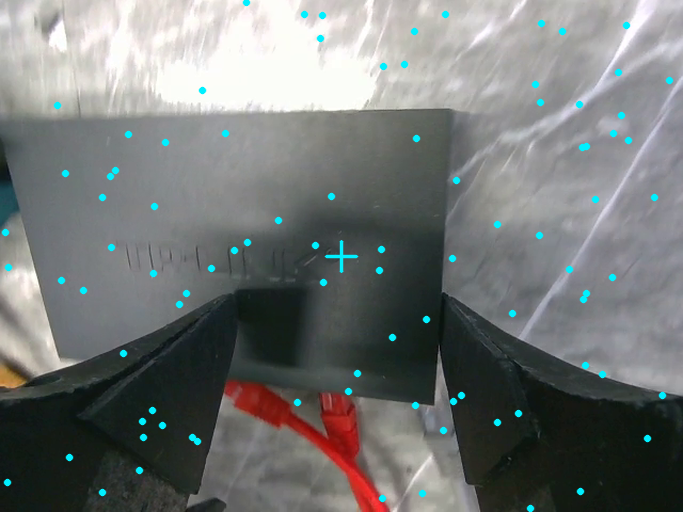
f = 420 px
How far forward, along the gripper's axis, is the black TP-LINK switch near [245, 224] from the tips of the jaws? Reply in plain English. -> Looks like 1.8 cm.
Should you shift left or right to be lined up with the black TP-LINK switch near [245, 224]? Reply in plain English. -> I'm going with left.
